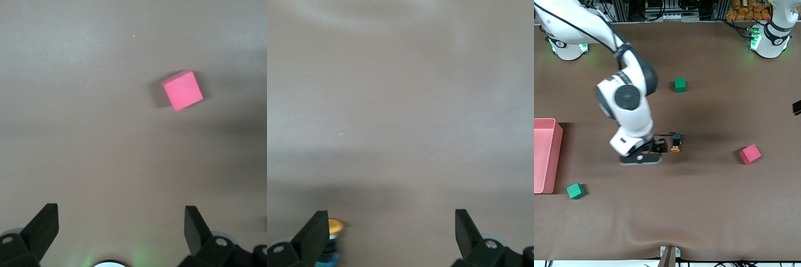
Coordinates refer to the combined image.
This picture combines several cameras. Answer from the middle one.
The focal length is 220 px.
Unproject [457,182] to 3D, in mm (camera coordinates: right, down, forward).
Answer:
(90, 77, 338)

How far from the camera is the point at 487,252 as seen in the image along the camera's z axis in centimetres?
9.7

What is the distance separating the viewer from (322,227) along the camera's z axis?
0.14m

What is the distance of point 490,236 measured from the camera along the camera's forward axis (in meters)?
0.33

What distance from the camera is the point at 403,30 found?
35.3 centimetres

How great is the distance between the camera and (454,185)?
0.34 meters

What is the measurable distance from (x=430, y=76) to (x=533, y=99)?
16.9 cm

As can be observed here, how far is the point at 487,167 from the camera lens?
0.34 m

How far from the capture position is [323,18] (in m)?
0.36

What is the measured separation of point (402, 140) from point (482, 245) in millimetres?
250

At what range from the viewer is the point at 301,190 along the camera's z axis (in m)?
0.35

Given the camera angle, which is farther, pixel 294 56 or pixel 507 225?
pixel 294 56

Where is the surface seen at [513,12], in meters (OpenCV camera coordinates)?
(0.184, -0.198, 0.343)

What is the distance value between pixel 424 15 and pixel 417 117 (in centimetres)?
16.9

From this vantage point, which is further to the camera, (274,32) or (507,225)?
(274,32)

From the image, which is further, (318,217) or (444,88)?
(444,88)

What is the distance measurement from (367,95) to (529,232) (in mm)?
337

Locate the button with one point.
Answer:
(333,230)
